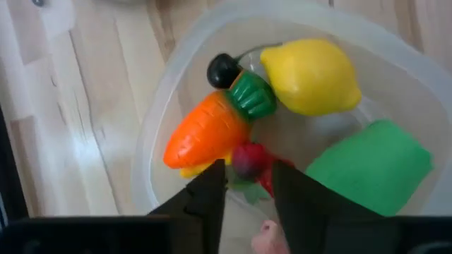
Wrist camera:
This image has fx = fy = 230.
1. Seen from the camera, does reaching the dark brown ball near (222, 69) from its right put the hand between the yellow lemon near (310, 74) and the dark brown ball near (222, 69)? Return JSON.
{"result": "yes"}
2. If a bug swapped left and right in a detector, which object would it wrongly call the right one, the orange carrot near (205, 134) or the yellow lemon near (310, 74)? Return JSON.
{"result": "the orange carrot"}
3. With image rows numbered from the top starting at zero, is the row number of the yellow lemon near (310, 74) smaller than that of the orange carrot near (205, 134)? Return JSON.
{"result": "yes"}
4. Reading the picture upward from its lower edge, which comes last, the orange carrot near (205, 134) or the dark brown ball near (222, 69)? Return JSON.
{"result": "the dark brown ball"}
